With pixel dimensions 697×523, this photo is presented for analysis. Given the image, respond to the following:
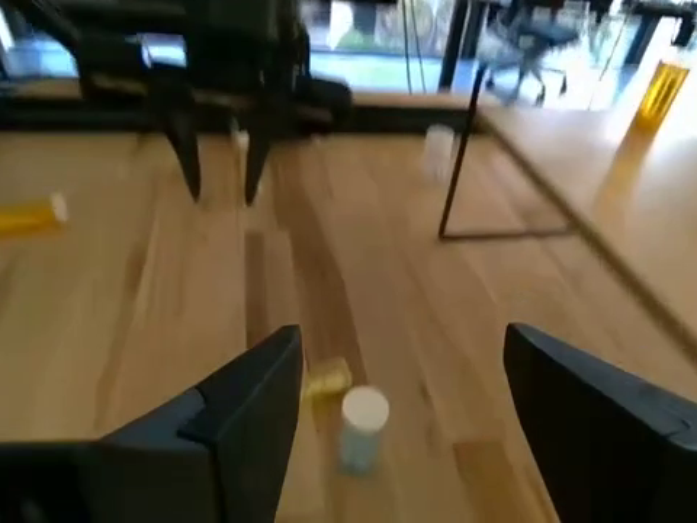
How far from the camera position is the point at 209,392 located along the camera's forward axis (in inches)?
2.84

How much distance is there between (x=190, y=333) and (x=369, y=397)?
16.9 cm

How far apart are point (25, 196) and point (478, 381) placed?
471 mm

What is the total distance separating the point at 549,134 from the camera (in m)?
0.364

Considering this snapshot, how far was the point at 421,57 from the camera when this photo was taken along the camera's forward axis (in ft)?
11.683

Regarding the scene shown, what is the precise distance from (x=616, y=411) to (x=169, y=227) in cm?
45.9

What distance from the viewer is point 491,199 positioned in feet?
1.842

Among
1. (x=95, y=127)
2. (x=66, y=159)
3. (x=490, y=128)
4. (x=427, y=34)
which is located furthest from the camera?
(x=427, y=34)

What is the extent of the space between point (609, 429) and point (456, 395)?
0.948 feet

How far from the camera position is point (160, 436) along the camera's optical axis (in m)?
0.059

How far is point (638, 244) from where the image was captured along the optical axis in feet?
0.844

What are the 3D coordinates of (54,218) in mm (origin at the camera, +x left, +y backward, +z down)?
(276, -450, -40)

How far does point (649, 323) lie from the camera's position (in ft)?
1.377

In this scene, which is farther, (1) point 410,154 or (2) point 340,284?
(1) point 410,154

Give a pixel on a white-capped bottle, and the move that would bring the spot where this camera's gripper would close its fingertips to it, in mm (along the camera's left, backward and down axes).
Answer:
(360, 426), offset (8, -147, 71)

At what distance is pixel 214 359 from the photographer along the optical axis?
1.152 feet

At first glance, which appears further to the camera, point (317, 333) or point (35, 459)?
point (317, 333)

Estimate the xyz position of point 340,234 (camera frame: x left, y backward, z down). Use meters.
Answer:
(0.007, -0.483, -0.027)
